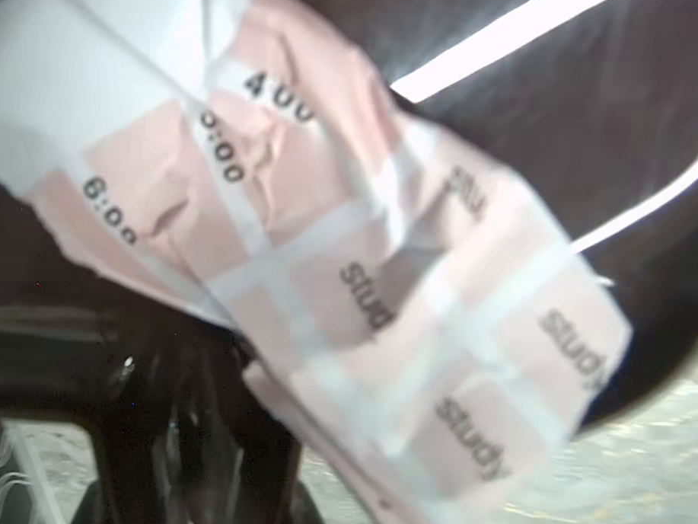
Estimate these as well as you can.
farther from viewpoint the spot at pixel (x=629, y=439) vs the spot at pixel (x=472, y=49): the spot at pixel (x=629, y=439)
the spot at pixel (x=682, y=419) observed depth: 39.4 cm
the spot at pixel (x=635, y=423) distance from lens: 39.7 cm
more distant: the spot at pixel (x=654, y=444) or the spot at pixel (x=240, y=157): the spot at pixel (x=654, y=444)
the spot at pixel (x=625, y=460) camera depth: 40.2 cm
